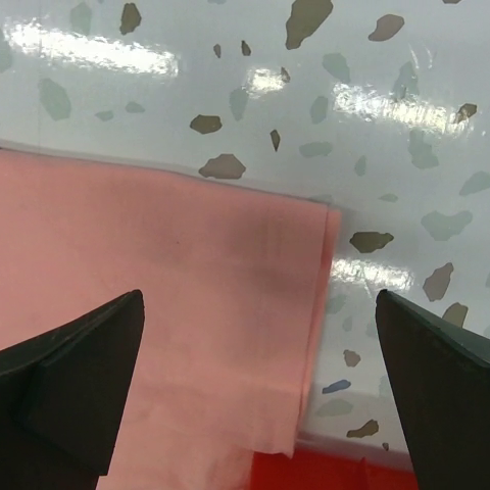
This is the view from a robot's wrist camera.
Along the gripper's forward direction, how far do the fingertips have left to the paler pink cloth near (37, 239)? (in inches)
2.1 inches.
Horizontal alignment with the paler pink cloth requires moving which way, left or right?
Left.
